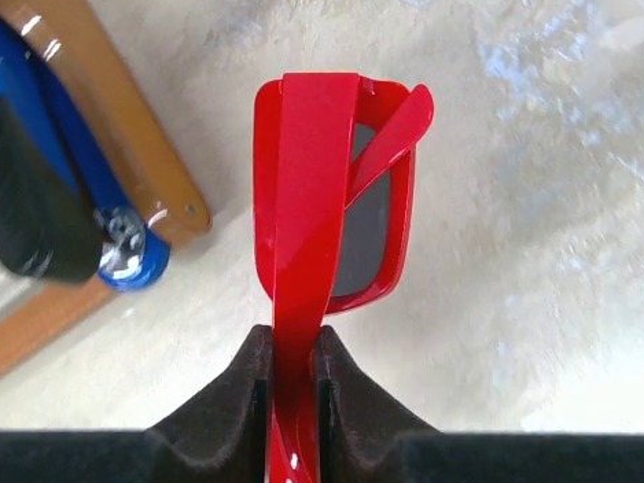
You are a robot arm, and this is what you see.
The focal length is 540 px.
<question>camera to the sunglasses at [324, 184] distance pls
Give it in mm. Digits only.</question>
<answer>124</answer>
<question>Given pixel [290, 117] and pixel [418, 319], return the one farther from the camera.</question>
<answer>pixel [418, 319]</answer>
<question>How much depth separates pixel [607, 129] from pixel [56, 360] in mm? Digits only.</question>
<answer>65</answer>
<question>Estimate depth: pixel [577, 236]. Give it in mm. Digits only.</question>
<answer>205</answer>
<question>What's the as-the-crow-flies distance from the sunglasses at [324, 184] to pixel [290, 117] in mm? Digits only.</question>
<answer>17</answer>
<question>I'd like to know the distance between pixel [577, 236] and pixel [308, 264]. Give it in mm. Digits only.</question>
<answer>126</answer>
<question>How far away does pixel [526, 353] sit from the point where this was shot in mm? Digits only.</question>
<answer>211</answer>
<question>Range to pixel [308, 264] in mm? Digits only.</question>
<answer>126</answer>
